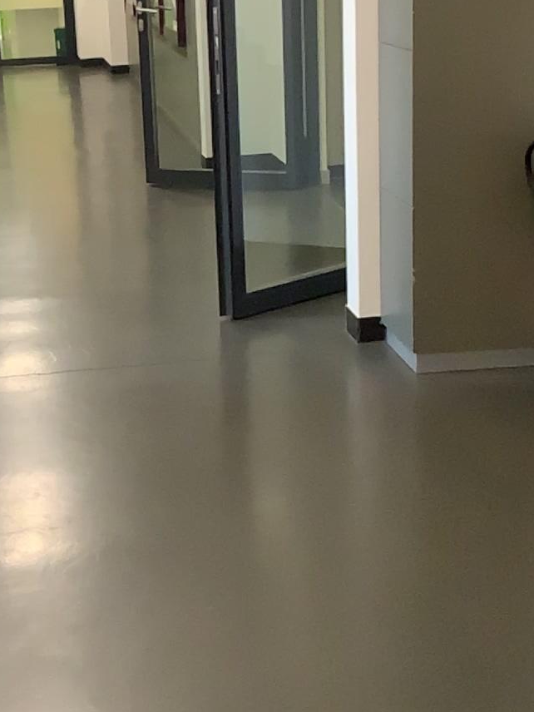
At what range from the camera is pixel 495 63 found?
4210mm

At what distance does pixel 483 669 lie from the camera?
2.80 meters

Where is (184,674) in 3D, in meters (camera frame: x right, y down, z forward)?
(-0.17, 0.66, 2.79)

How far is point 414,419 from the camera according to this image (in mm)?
4167

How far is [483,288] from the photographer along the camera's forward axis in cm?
444

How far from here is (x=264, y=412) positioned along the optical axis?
4216 mm

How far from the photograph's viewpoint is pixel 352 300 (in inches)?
194

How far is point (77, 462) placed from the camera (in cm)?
385

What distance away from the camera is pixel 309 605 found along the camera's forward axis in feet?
10.0

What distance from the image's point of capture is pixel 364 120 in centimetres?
448
